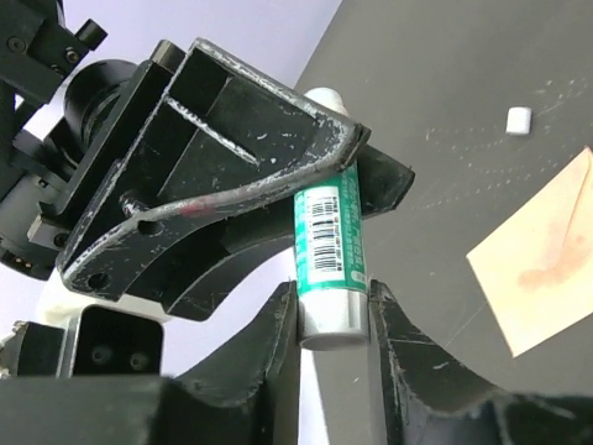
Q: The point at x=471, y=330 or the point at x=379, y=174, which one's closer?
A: Should be the point at x=379, y=174.
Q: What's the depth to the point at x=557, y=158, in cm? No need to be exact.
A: Around 40 centimetres.
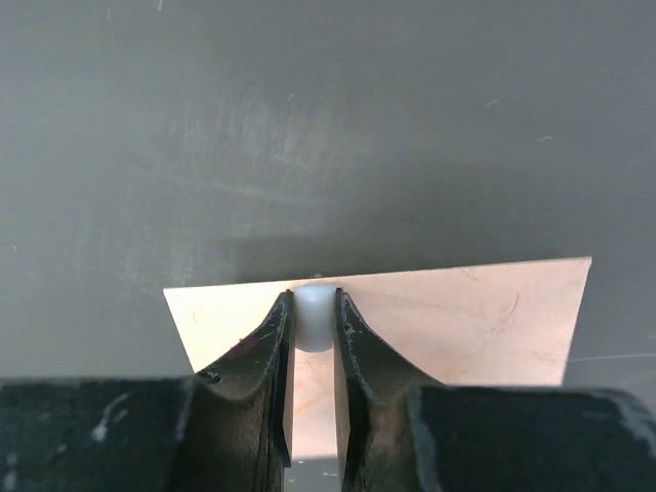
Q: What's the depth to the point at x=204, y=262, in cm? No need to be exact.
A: Around 20 centimetres.
